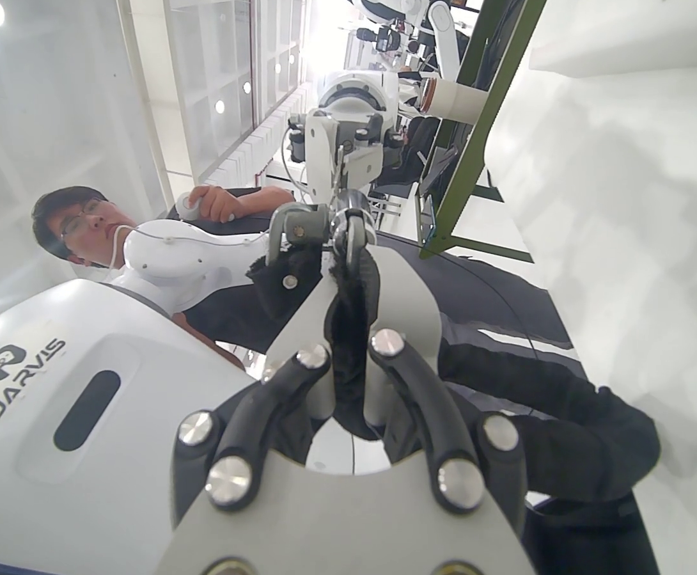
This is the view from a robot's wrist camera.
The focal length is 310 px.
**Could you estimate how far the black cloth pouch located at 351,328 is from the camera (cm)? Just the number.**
11.6

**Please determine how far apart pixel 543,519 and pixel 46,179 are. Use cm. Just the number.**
524.0

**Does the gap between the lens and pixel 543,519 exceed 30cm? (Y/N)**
Y

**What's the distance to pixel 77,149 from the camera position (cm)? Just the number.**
365.2

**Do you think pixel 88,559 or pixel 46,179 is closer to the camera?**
pixel 88,559

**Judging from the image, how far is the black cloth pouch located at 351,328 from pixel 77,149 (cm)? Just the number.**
526.4

